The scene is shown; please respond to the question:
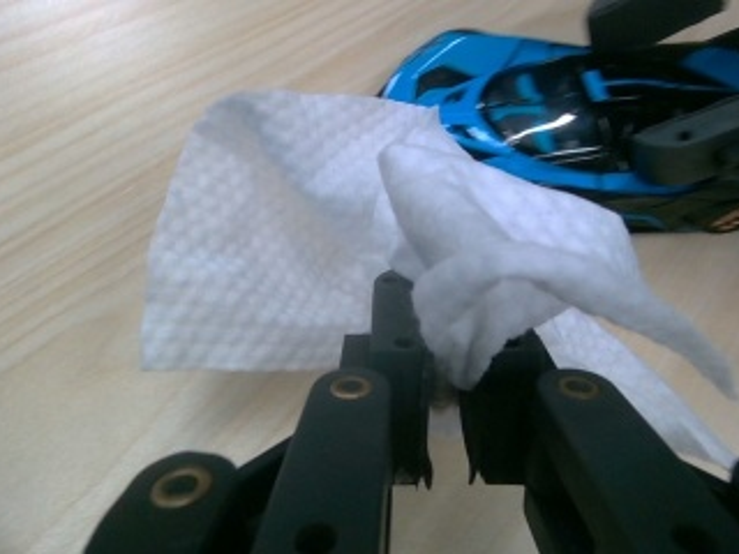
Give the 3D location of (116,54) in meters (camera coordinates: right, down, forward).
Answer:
(-0.083, -0.074, 0.168)

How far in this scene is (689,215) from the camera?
6.16 inches

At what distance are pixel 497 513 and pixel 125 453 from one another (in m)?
0.09

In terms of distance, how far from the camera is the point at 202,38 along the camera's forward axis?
176 millimetres

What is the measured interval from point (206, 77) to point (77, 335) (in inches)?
3.67

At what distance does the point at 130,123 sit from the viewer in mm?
157

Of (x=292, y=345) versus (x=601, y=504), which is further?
(x=292, y=345)

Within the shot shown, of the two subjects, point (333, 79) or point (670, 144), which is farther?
point (333, 79)

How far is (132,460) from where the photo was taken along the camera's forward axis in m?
0.12

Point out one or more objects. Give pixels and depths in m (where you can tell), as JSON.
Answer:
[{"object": "wipe", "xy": [361, 252]}, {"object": "car", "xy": [592, 114], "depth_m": 0.143}]

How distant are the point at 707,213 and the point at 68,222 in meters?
0.19

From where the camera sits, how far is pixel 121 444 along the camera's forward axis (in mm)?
119

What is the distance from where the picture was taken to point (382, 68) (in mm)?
183

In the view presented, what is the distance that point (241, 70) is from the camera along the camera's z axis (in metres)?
0.17

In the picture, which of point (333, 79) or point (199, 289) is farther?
point (333, 79)

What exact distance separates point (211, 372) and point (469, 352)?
7.8 centimetres

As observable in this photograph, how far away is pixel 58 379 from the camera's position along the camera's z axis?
12.3 cm

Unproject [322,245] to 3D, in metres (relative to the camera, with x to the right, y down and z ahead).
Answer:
(-0.009, -0.006, 0.100)
